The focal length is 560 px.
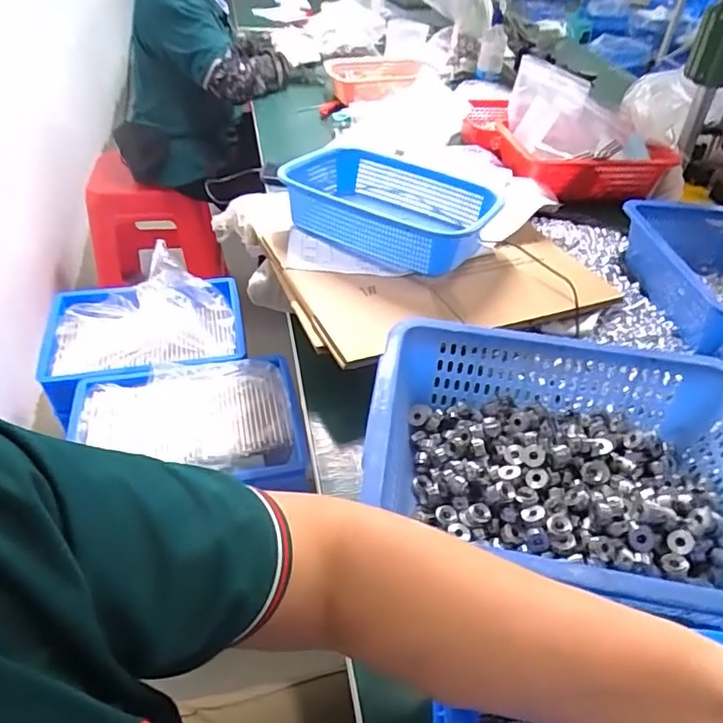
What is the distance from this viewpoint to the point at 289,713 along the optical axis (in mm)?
553

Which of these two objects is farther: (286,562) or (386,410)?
(386,410)

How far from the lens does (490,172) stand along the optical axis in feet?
3.47

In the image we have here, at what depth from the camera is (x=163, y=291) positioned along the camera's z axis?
1.25 metres

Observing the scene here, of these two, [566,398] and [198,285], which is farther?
[198,285]

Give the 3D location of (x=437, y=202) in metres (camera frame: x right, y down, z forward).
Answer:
(0.114, -0.241, 0.849)

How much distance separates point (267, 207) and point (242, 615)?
2.626 feet

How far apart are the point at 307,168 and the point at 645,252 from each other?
536 millimetres

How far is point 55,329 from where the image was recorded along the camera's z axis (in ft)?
4.15

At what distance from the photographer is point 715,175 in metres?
1.09

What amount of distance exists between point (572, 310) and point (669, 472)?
24.9cm

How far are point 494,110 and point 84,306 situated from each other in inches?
42.15

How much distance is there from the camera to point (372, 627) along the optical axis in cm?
30.9

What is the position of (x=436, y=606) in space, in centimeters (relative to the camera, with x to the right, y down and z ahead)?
(4.0, 13.2, 30.1)

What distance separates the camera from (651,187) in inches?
41.55

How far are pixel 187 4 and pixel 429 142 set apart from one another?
0.78 metres

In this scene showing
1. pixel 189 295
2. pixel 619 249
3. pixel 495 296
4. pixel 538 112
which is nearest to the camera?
pixel 495 296

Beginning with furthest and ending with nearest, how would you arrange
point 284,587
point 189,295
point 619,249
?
point 189,295 > point 619,249 > point 284,587

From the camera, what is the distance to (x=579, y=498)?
495mm

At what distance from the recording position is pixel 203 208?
5.667ft

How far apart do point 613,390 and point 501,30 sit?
47.66 inches

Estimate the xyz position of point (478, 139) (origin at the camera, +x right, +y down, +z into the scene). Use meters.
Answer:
(0.247, -0.469, 1.185)

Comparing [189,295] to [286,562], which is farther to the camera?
[189,295]
